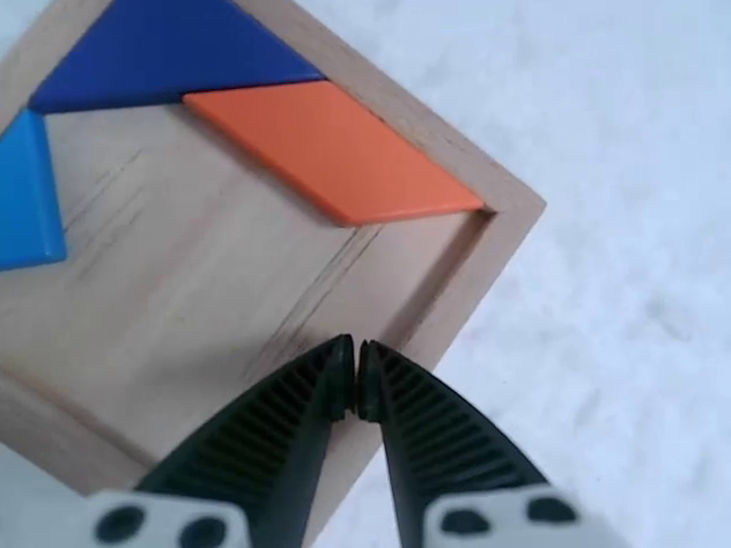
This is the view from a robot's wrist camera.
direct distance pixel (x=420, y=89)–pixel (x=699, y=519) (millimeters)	137
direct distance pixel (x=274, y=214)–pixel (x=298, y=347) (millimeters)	33
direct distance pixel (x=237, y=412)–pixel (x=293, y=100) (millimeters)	71
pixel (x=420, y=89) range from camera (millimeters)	134
